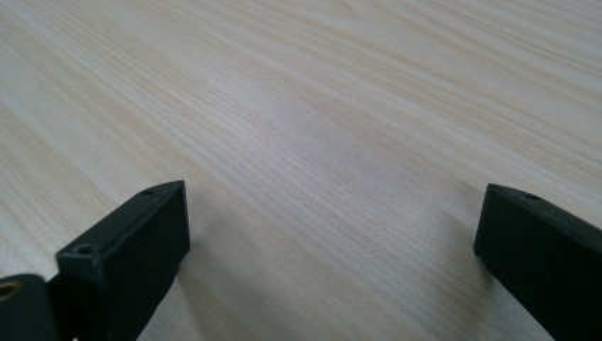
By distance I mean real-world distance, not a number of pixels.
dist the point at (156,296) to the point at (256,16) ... 133 millimetres
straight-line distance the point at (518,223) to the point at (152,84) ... 137 millimetres
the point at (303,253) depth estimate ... 98 millimetres
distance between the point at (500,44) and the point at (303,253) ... 132 millimetres
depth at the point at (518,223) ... 70 millimetres
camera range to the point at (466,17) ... 151 millimetres
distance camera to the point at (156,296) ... 68 millimetres
